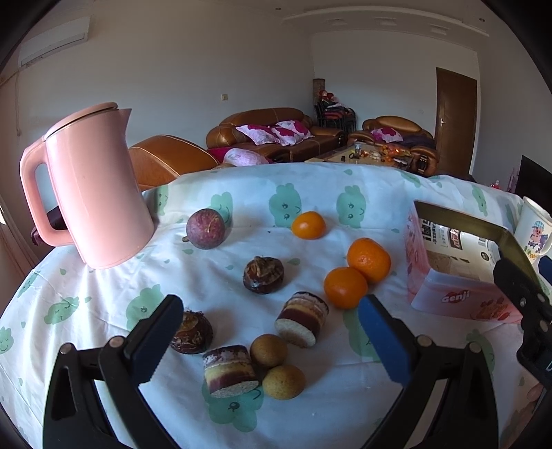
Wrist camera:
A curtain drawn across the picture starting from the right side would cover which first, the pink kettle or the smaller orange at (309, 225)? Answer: the smaller orange
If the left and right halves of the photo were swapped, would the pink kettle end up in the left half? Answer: no
